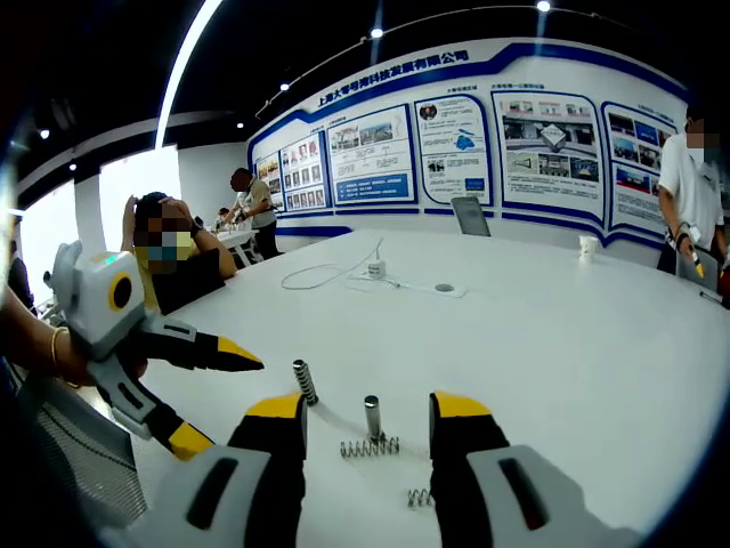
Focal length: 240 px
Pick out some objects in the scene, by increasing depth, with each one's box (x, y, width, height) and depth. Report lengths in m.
1. metal pin: [364, 395, 20, 47], 0.167 m
2. metal spring: [340, 437, 60, 21], 0.177 m
3. metal spring: [293, 360, 25, 46], 0.216 m
4. black laptop: [152, 249, 73, 66], 0.558 m
5. white power adapter: [367, 249, 20, 31], 0.560 m
6. gray office chair: [452, 196, 38, 40], 1.283 m

